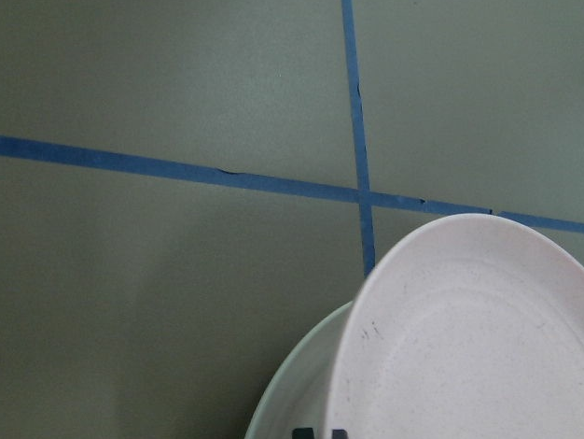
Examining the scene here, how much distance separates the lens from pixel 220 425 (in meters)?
0.212

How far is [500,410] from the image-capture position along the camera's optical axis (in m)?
0.214

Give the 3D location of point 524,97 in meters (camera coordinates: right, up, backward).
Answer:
(0.215, 0.112, -0.401)

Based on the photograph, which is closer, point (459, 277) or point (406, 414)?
point (406, 414)

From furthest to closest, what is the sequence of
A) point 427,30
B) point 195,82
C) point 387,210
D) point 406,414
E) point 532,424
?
point 427,30, point 387,210, point 195,82, point 532,424, point 406,414

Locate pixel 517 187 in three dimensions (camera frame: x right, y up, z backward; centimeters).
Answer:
(18.8, 2.7, -36.3)

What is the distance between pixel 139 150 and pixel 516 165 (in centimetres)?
30.5

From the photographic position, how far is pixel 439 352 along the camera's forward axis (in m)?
0.210

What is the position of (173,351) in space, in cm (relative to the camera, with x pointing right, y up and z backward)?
(-5.7, -6.4, -21.0)

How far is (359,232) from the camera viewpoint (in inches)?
10.99

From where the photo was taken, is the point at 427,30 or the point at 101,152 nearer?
the point at 101,152

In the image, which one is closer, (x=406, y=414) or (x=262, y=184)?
(x=406, y=414)

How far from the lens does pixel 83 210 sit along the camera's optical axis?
0.209 m

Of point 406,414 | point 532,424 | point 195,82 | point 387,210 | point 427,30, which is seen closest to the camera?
point 406,414

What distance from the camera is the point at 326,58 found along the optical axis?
30.6 centimetres

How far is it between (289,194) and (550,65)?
34.3cm

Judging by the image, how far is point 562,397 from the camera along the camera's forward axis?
231 mm

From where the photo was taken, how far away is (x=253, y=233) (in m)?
0.246

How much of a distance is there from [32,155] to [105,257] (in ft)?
0.194

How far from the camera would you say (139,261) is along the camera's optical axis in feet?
0.704

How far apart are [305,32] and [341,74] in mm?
38

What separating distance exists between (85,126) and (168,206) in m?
0.058

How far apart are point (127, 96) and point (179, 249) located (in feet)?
0.289
